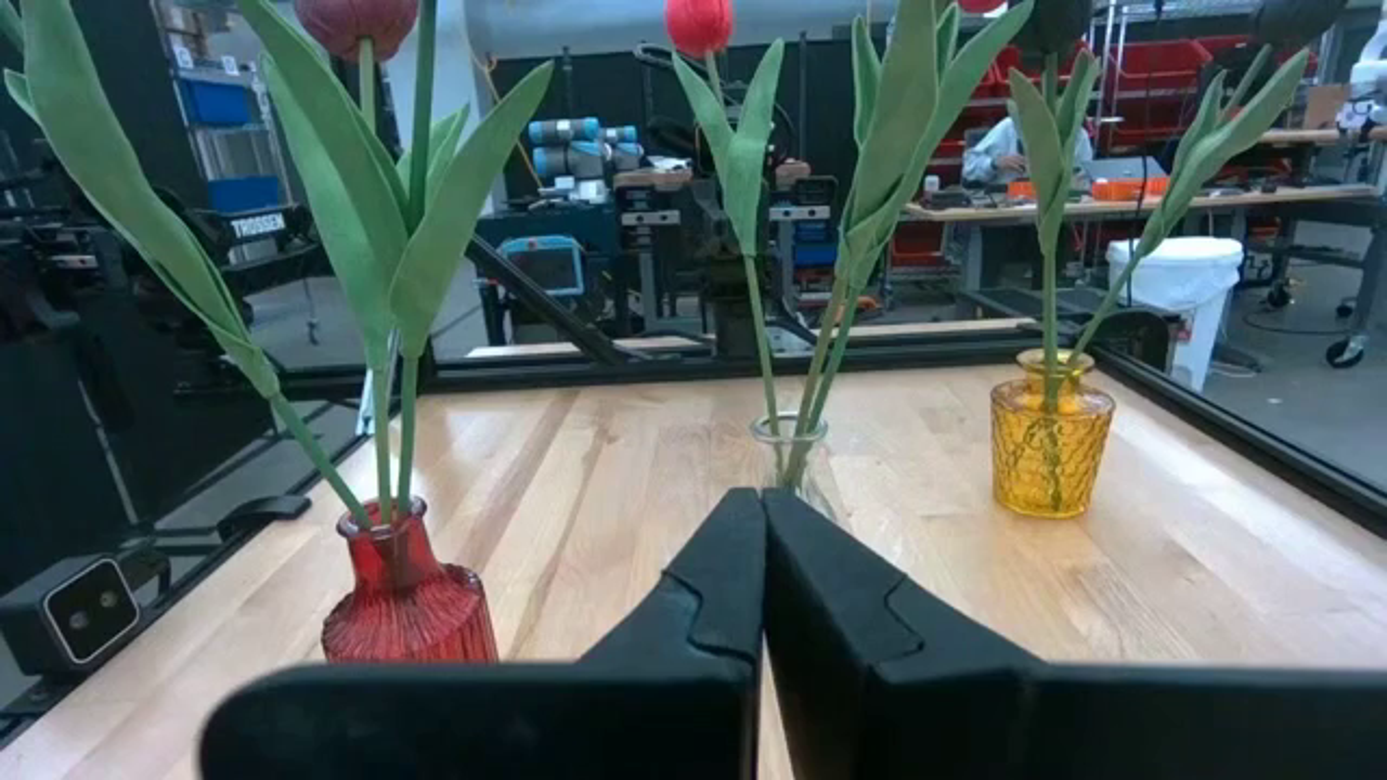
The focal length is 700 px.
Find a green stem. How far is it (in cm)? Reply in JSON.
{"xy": [412, 365], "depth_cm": 23.1}
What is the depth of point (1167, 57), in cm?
397.1
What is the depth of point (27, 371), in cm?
194.6
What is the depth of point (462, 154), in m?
0.201
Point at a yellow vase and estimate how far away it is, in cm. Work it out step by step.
Position in the image: (1047, 440)
Edges: (1024, 511), (1065, 352)
Apparent size = sqrt((1065 - 1024)^2 + (511 - 352)^2) = 164 px
True size: about 10.6 cm
Depth = focal length * true size / apparent size = 700 * 10.6 / 164 = 45.2 cm
